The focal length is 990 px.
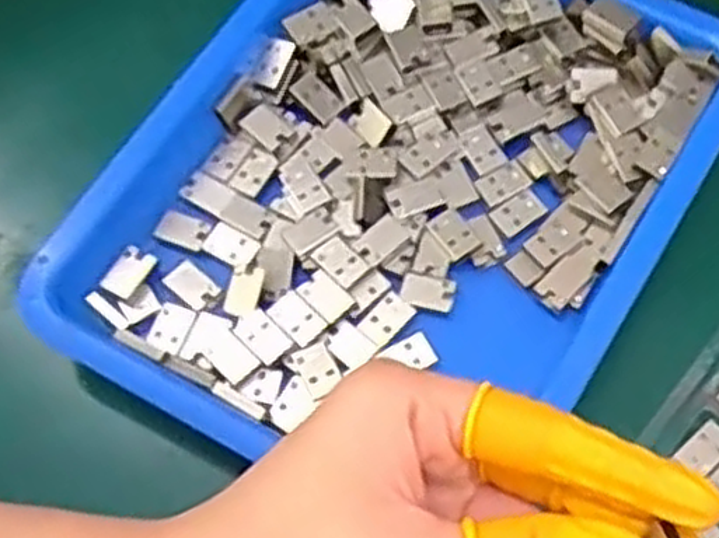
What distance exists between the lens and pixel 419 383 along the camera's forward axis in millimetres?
232

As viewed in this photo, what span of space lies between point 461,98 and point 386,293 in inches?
3.13

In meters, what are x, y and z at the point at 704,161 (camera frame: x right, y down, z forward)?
(0.115, -0.035, 0.323)

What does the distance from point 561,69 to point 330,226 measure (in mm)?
102

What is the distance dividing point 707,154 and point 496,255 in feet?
0.25

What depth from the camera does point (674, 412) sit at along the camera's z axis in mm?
307

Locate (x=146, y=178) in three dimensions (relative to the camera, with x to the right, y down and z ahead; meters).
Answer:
(-0.071, -0.029, 0.352)

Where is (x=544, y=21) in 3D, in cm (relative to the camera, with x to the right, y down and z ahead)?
(6.7, -8.8, 36.2)

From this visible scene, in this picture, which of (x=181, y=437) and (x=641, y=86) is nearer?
(x=181, y=437)

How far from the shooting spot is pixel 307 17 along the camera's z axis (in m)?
0.38

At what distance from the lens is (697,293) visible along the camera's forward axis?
332 mm

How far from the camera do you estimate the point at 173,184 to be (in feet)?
1.18

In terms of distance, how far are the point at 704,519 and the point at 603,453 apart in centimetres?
2.7

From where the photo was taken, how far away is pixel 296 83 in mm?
370

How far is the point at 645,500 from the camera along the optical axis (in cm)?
21.3

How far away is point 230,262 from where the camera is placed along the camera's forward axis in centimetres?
34.6

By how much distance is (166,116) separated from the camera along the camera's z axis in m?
0.35

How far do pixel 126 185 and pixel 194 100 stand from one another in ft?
0.13

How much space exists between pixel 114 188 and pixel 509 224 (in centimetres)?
13.2
